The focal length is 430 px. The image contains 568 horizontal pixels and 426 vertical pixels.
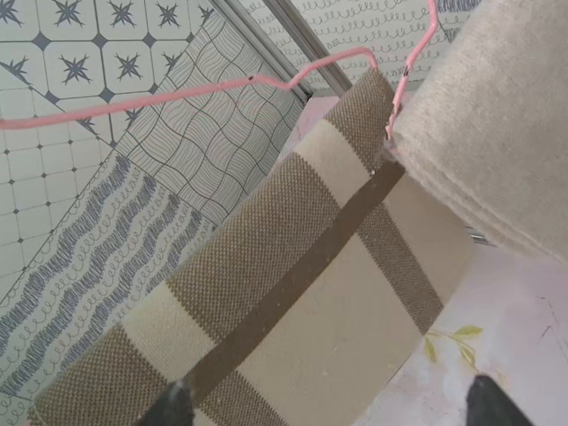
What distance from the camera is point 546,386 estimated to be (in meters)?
0.394

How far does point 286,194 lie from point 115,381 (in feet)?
0.453

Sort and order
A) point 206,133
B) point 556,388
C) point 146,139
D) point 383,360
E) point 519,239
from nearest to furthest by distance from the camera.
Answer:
point 519,239, point 383,360, point 556,388, point 146,139, point 206,133

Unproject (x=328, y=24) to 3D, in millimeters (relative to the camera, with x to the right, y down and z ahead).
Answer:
(81, -314, 726)

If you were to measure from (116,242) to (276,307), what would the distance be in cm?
54.5

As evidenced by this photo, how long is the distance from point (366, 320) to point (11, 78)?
1.981 ft

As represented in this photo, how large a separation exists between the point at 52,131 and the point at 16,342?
29.2 centimetres

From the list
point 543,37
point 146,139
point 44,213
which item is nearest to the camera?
point 543,37

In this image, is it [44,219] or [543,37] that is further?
[44,219]

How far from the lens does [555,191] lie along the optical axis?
0.276m

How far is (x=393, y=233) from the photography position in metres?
0.307

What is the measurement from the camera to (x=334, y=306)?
0.305 meters

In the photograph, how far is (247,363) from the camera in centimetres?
28.8

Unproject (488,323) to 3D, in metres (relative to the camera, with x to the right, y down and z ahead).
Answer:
(0.221, 0.109, 0.454)

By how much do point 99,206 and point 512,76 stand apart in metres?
0.663

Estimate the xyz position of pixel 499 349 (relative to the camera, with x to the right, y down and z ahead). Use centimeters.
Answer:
(22.3, 12.9, 43.6)

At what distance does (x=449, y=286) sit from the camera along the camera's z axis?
13.33 inches

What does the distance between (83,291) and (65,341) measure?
73 mm

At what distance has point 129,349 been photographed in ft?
0.864

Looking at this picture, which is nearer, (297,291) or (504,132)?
(504,132)

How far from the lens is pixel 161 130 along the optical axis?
2.561ft

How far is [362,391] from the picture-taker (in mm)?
328

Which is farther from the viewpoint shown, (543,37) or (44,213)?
(44,213)
